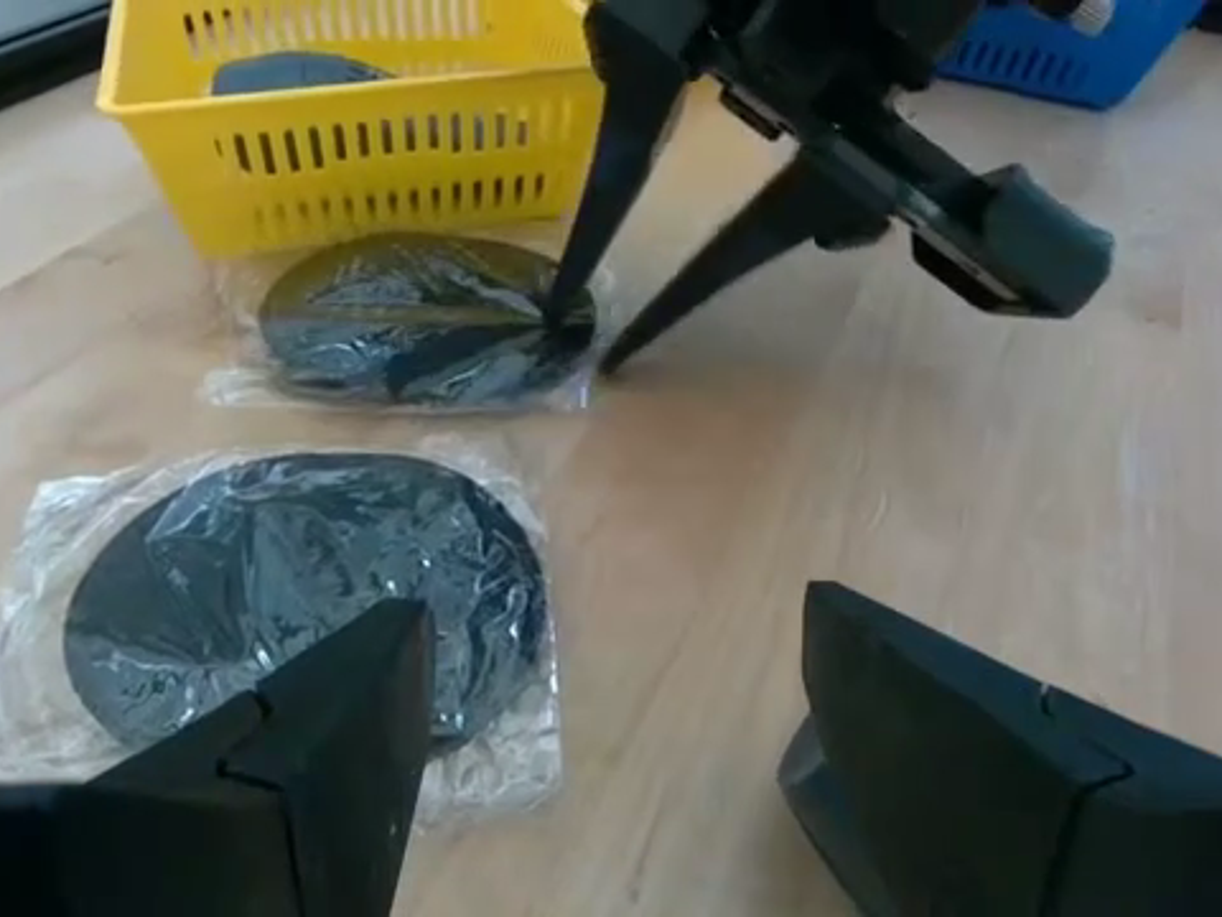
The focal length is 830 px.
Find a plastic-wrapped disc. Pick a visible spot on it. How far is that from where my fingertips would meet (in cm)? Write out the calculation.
Where the fingertips would meet: at (612, 613), depth ~ 11.0 cm
Plastic-wrapped disc: at (301, 536), depth ~ 18.7 cm
Forward = object depth - fingertip depth = 18.7 - 11.0 = 7.7 cm
Right of the fingertips ~ -6.3 cm
Down from the fingertips ~ -0.4 cm
Straight-line distance = sqrt(forward**2 + right**2 + down**2) = sqrt(7.7**2 + (-6.3)**2 + (-0.4)**2) = 10.0 cm
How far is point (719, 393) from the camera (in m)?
0.233
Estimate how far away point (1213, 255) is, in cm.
28.7
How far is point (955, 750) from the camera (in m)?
0.073
